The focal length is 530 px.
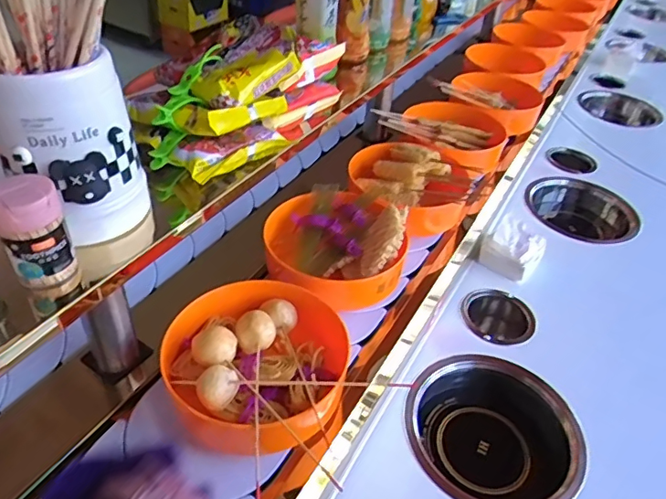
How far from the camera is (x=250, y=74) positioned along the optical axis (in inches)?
22.44

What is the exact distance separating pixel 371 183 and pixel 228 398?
44.6 cm

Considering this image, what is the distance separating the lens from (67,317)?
0.61 metres

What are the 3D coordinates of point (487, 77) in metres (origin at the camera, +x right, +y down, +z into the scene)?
(0.335, -0.373, 1.149)

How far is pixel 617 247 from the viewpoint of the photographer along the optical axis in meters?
1.01

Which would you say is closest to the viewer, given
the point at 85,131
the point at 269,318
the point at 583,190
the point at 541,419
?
the point at 85,131

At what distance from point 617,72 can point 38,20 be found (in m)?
1.78

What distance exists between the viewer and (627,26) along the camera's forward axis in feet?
6.38

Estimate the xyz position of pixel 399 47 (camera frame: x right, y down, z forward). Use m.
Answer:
(0.120, -0.361, 0.952)

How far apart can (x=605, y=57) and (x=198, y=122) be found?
1.63 metres

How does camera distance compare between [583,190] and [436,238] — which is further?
[583,190]

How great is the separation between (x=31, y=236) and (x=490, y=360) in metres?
0.62

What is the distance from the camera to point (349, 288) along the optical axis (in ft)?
2.25

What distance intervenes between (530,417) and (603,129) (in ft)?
3.24

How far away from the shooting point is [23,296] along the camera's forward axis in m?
0.46

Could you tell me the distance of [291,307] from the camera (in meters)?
0.65

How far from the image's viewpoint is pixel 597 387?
116.8cm

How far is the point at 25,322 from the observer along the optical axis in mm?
466

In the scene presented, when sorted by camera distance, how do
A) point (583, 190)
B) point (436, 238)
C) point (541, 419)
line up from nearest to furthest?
point (541, 419), point (436, 238), point (583, 190)

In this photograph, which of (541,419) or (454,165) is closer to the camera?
(541,419)

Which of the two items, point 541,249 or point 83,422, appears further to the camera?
point 541,249

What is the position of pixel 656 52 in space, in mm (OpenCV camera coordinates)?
(1171, -713, 1908)

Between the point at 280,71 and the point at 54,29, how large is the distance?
0.24 meters
